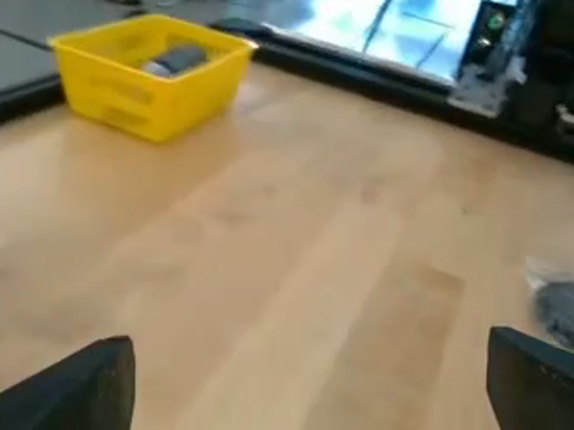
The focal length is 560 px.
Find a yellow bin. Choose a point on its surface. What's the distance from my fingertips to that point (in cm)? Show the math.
Where the fingertips would meet: at (308, 348), depth: about 11.0 cm
Yellow bin: at (155, 107), depth: about 41.9 cm
Forward = object depth - fingertip depth = 41.9 - 11.0 = 30.9 cm
Right of the fingertips: about -8.7 cm
Down from the fingertips: about -12.8 cm
Total distance = sqrt(forward^2 + right^2 + down^2) = sqrt(30.9^2 + (-8.7)^2 + (-12.8)^2) = 34.6 cm
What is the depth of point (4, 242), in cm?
31.3
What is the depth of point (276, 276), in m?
0.326
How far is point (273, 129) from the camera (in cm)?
50.1
